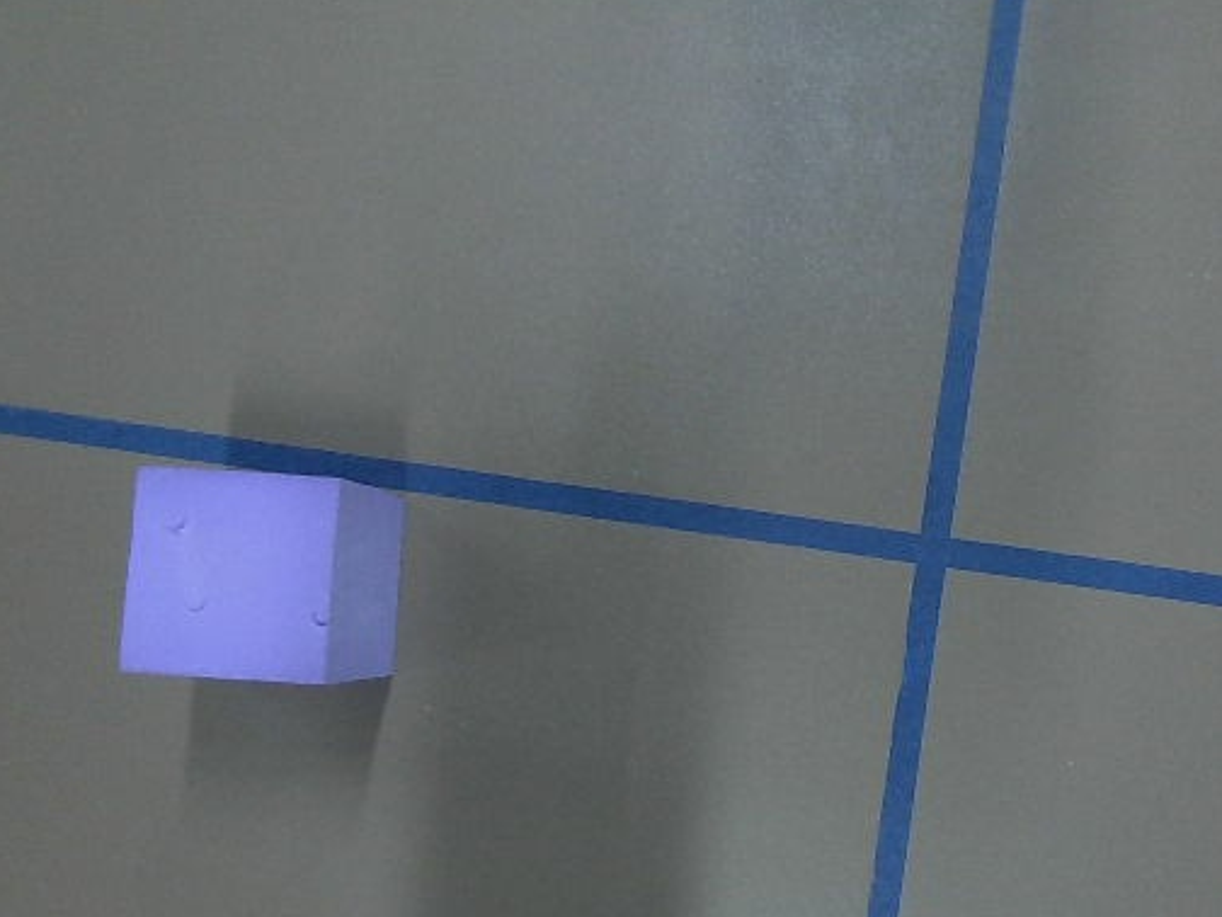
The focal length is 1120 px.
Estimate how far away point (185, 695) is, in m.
0.383
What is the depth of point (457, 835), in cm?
37.8
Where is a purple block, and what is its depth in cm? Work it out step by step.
Location: (263, 578)
Edge pixels: (129, 567), (395, 586)
Size in the image = sqrt((395 - 129)^2 + (586 - 567)^2) = 267 px
True size: about 7.9 cm
Distance = focal length * true size / size in the image = 1120 * 7.9 / 267 = 33.1 cm
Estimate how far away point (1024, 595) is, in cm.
37.7
